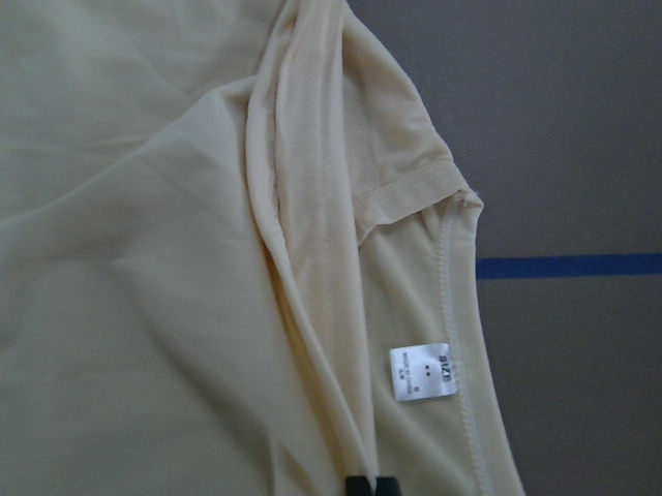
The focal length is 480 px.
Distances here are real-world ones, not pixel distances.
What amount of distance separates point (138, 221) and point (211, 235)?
3.1 cm

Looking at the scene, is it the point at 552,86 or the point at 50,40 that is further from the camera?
the point at 552,86

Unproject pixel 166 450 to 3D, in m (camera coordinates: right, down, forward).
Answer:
(-0.061, 0.074, 0.174)

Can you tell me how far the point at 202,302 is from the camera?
0.603 feet

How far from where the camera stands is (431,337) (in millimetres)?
198

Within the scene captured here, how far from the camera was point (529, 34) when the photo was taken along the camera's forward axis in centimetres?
26.5

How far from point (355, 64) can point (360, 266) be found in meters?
0.102

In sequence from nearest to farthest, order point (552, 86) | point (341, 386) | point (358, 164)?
point (341, 386), point (358, 164), point (552, 86)

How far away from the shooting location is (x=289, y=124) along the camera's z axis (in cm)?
21.1

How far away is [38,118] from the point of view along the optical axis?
0.216m

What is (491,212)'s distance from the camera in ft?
0.742

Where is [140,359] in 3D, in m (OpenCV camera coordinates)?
(-0.073, 0.043, 0.182)

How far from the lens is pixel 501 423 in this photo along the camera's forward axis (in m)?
0.189

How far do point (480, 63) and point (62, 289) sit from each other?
229 mm

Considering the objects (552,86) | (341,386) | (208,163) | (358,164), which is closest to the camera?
(341,386)

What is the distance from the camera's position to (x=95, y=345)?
18.4cm

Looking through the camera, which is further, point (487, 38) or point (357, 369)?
point (487, 38)

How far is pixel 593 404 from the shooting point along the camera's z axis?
198 mm

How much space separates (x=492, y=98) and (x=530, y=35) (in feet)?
0.166

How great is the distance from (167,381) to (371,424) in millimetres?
78

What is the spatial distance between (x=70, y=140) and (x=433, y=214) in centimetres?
16.6

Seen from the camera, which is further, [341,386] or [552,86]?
[552,86]

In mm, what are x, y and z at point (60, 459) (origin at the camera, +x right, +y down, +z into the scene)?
(-100, 78, 175)
